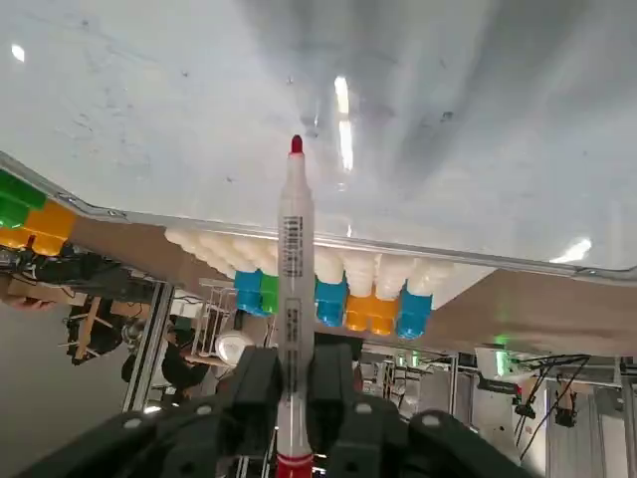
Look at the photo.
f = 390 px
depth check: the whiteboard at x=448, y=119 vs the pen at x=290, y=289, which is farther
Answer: the whiteboard
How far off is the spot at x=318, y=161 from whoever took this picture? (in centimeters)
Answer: 19.0cm
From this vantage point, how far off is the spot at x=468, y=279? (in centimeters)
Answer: 40.8cm
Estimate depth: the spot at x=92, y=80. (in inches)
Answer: 6.1in
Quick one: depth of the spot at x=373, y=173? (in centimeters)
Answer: 19.3cm
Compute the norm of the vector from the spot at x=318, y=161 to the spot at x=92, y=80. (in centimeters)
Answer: 10.2cm
